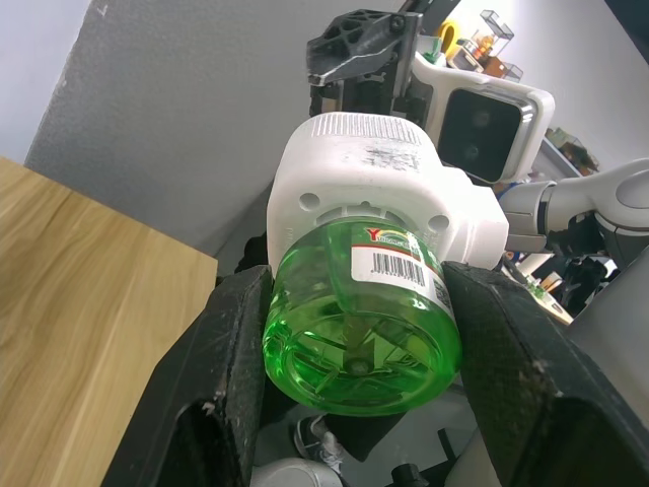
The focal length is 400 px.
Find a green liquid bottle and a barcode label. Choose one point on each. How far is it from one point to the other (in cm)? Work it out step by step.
Green liquid bottle: at (361, 339), depth ≈ 8.2 cm
Barcode label: at (383, 266), depth ≈ 8.1 cm
Difference in the image plane ≈ 1.6 cm
Depth difference = 8.2 − 8.1 = 0.1 cm
Total distance = √(difference in the image plane² + depth difference²) = √(1.6² + 0.1²) = 1.6 cm
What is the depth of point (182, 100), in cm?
68.5
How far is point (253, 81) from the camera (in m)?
0.684
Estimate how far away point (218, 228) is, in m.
0.882
